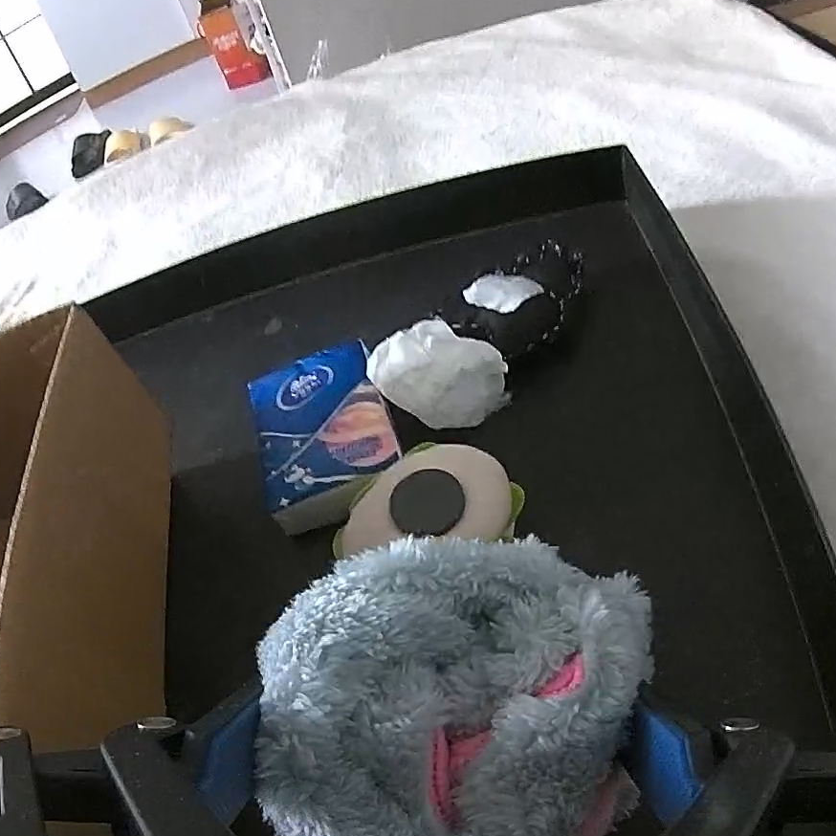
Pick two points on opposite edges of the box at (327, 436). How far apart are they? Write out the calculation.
Real size: about 5.0 cm
Opposite edges: (260, 458), (389, 417)
Apparent size = sqrt((389 - 260)^2 + (458 - 417)^2) = 135 px
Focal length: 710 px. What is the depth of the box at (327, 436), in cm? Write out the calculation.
Distance = focal length * real size / apparent size = 710 * 5.0 / 135 = 26.3 cm
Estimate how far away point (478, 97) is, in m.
0.435
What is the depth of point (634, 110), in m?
0.381
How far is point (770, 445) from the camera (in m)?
0.207
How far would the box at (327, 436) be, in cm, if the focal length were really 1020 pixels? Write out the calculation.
Distance = focal length * real size / apparent size = 1020 * 5.0 / 135 = 37.8 cm
